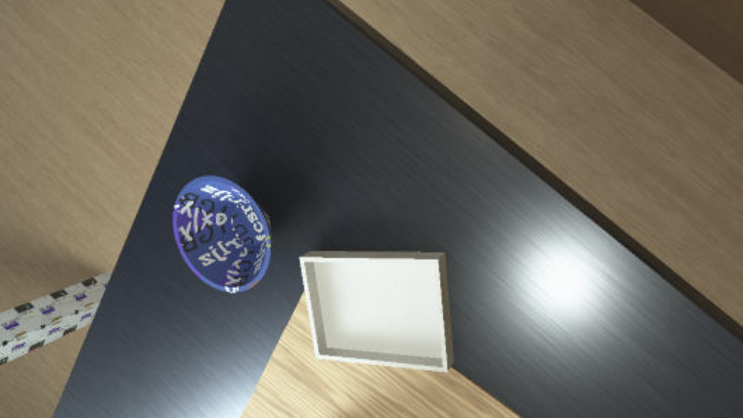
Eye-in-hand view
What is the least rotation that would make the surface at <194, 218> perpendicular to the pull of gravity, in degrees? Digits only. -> 56
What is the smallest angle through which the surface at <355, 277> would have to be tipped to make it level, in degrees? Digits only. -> 0
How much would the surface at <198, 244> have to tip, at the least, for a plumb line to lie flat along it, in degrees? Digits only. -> 34
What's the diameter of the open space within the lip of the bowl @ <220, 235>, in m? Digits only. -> 0.075
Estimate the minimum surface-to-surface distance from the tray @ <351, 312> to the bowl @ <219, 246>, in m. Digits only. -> 0.020
